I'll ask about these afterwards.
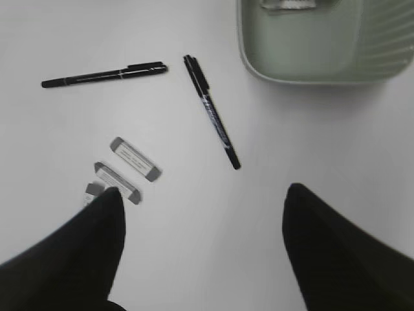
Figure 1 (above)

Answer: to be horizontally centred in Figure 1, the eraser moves right.
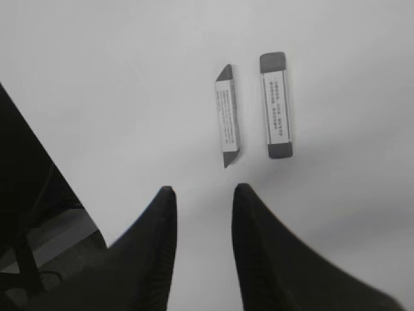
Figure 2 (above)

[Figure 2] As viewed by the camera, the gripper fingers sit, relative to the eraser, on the left.
